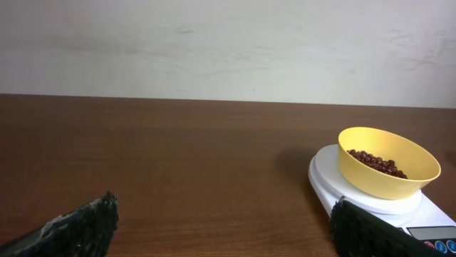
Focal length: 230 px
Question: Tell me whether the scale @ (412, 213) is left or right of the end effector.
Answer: Right

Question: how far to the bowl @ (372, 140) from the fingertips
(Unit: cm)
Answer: 34.1 centimeters

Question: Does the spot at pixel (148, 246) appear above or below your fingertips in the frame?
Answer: Below

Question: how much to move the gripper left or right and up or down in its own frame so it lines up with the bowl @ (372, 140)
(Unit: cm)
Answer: Right by 22.2 centimeters / down by 9.8 centimeters

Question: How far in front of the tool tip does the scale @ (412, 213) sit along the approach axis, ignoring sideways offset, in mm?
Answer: 147 millimeters

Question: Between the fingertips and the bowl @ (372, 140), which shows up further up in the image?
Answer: The bowl @ (372, 140)

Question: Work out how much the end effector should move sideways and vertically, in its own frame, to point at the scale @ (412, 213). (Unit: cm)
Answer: Right by 23.8 centimeters / down by 15.7 centimeters

